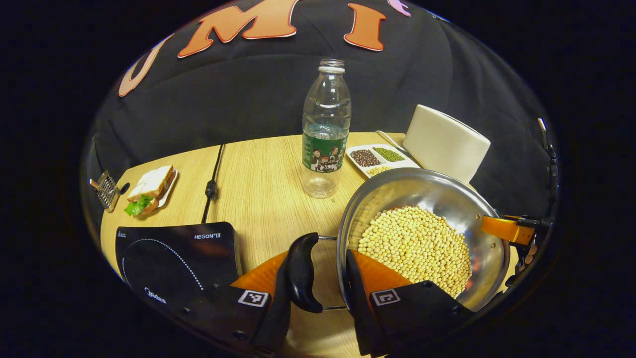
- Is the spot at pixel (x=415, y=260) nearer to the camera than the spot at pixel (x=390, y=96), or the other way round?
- The spot at pixel (x=415, y=260).
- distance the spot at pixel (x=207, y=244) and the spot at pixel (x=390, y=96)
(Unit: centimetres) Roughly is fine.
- 62 centimetres.
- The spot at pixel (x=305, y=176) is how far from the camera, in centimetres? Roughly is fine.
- 23 centimetres.
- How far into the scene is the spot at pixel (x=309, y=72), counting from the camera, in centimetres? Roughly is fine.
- 32 centimetres.
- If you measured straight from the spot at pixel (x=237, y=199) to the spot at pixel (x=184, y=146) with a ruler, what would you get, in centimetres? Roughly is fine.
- 33 centimetres.
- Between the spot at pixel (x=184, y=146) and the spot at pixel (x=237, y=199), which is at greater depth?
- The spot at pixel (x=184, y=146).
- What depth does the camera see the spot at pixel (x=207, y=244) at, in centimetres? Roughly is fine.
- 13 centimetres.
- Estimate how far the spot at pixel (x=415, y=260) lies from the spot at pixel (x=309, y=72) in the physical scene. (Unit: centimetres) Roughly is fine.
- 49 centimetres.
